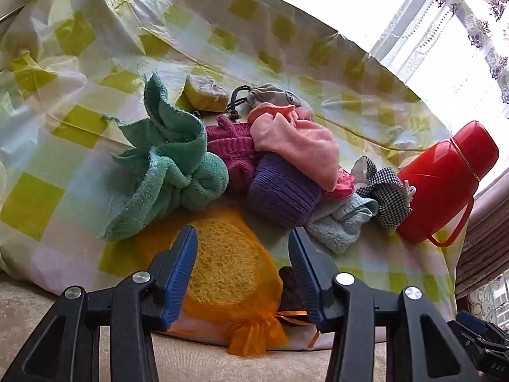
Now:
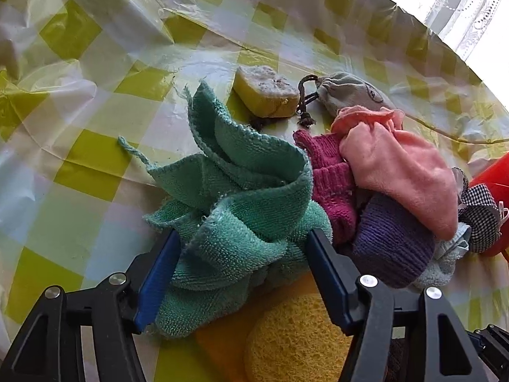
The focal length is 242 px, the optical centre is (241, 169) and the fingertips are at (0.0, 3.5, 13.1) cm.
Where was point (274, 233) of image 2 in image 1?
[183, 170]
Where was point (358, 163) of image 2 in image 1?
[256, 135]
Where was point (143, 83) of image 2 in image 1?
[120, 81]
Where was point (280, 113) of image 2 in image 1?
[213, 108]
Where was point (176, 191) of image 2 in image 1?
[132, 141]
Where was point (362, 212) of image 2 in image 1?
[258, 165]
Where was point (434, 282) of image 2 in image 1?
[336, 237]
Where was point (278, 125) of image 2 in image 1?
[212, 116]
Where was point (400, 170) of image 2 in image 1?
[285, 137]
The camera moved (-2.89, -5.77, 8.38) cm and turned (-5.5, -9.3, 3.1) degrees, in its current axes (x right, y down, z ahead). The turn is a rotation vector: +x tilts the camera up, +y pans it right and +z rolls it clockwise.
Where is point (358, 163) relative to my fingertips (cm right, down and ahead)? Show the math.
In image 1: (256, 135)
Lens distortion: too large to triangulate
Depth by eye ≈ 15.9 cm
Right of the camera ≈ 8.4 cm
Down from the camera ≈ -0.4 cm
From the fingertips = (right, down, depth) - fingertips = (8.4, -0.4, 15.9) - (0.0, 3.5, 13.1) = (8.4, -3.9, 2.8) cm
Would closing now pinch that exact spot? no
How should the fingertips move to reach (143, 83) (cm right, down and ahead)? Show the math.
In image 1: (120, 81)
Lens distortion: too large to triangulate
Depth by eye ≈ 22.6 cm
Right of the camera ≈ -10.2 cm
Down from the camera ≈ -8.9 cm
From the fingertips = (right, down, depth) - fingertips = (-10.2, -8.9, 22.6) - (0.0, 3.5, 13.1) = (-10.2, -12.4, 9.5) cm
Would closing now pinch that exact spot? no
